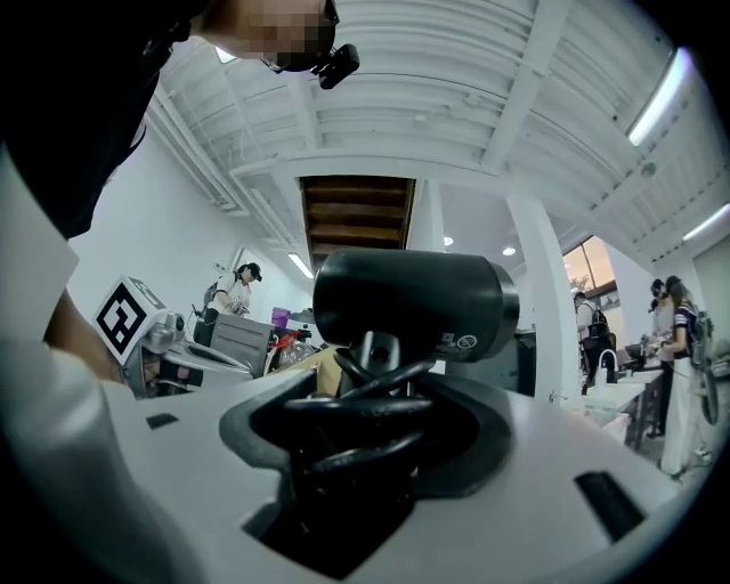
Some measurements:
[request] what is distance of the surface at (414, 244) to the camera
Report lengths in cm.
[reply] 203.0 centimeters
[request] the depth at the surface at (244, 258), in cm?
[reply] 262.4 centimeters
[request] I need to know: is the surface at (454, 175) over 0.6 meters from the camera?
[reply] Yes
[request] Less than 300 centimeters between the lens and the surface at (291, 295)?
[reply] No
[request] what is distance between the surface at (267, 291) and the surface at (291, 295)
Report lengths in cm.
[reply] 96.0 centimeters
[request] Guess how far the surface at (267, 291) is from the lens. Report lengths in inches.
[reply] 131.9 inches
